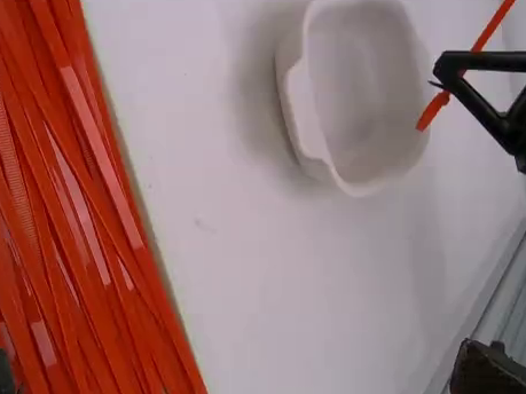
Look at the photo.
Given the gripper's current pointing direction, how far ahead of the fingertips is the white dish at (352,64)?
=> Roughly 34.2cm.
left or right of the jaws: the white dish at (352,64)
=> Right, I think.
